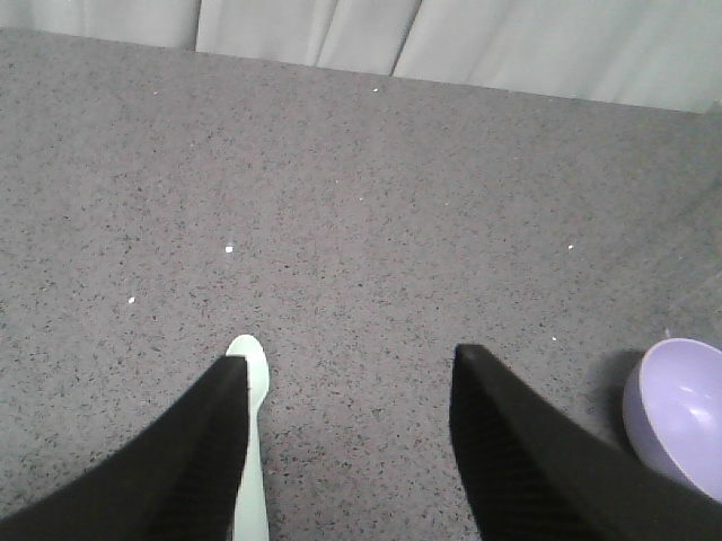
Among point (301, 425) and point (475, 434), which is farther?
point (301, 425)

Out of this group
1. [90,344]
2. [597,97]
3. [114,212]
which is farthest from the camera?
[597,97]

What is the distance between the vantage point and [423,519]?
38.3 cm

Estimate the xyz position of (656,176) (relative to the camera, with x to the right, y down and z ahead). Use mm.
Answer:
(399, -93, 735)

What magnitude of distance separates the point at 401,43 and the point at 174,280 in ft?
1.25

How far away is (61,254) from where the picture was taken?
429mm

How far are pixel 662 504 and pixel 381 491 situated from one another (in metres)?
0.35

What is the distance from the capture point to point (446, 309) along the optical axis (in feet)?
1.63

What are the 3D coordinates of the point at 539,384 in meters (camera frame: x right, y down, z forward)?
(0.159, 0.114, 0.470)

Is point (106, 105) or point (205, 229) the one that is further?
point (106, 105)

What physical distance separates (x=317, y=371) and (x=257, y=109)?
305 mm

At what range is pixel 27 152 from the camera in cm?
47.9

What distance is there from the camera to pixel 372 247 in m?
0.52

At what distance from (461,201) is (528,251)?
86 millimetres

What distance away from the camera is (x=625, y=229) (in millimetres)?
646

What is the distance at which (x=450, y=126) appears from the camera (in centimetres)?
67.8

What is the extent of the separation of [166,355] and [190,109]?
275mm

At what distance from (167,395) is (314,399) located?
10.3 centimetres

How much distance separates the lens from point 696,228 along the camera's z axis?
687mm

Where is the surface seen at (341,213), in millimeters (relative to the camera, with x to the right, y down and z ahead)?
(-7, -33, 537)

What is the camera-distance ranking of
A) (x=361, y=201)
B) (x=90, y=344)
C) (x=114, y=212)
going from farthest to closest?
(x=361, y=201) > (x=114, y=212) > (x=90, y=344)

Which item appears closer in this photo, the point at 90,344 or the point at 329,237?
the point at 90,344

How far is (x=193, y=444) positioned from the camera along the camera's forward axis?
8.2 centimetres
